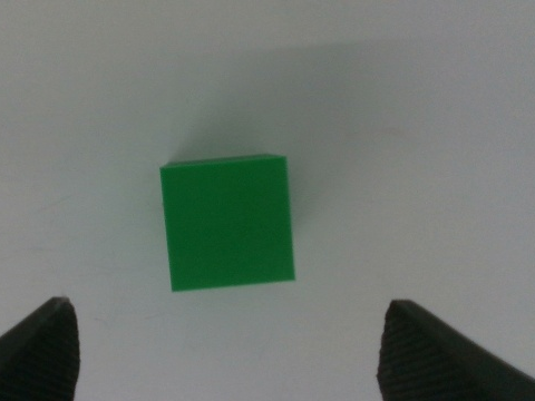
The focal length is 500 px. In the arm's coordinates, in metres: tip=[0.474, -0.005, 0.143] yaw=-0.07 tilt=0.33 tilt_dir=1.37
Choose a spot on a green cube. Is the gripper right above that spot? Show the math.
Green cube: at (227, 224)
Where the gripper would land: (209, 280)
Offset right in the picture ≈ 0.007 m
Offset up in the picture ≈ 0.023 m
Picture right, in the arm's axes = (cos(yaw), sin(yaw)) = (cos(-0.07), sin(-0.07)) = (0.998, -0.070)
Picture up, in the arm's axes = (-sin(yaw), cos(yaw)) = (0.070, 0.998)
Move = offset right * picture right + offset up * picture up = 0.007 * (0.998, -0.070) + 0.023 * (0.070, 0.998) = (0.009, 0.022) m
New position = tip + move = (0.474, -0.005) + (0.009, 0.022) = (0.483, 0.017) m
Distance to move = sqrt(0.009^2 + 0.022^2) = 0.024 m
Lined up (within 0.02 m)? 0.024 >= 0.02, so no
